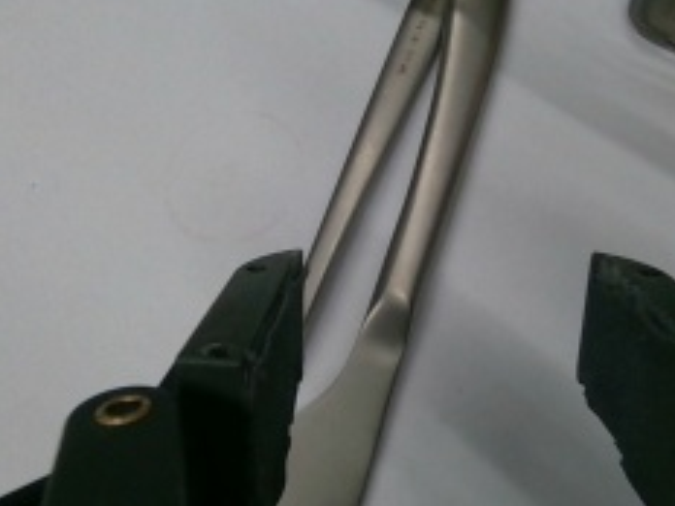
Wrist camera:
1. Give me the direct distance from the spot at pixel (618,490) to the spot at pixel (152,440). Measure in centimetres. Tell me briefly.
Around 10 centimeters, point to point.
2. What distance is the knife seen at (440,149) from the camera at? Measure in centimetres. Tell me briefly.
Close to 16 centimeters.
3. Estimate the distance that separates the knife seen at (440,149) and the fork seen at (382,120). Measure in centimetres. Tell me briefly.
2 centimeters or so.
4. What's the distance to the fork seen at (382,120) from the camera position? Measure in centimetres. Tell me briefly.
Somewhere near 17 centimeters.
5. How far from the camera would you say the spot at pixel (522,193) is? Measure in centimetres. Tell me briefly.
Approximately 15 centimeters.
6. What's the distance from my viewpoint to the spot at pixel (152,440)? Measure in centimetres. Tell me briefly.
About 6 centimeters from the camera.
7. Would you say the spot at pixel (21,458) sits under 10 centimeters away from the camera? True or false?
false
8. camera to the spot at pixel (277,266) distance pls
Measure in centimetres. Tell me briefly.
Close to 10 centimeters.
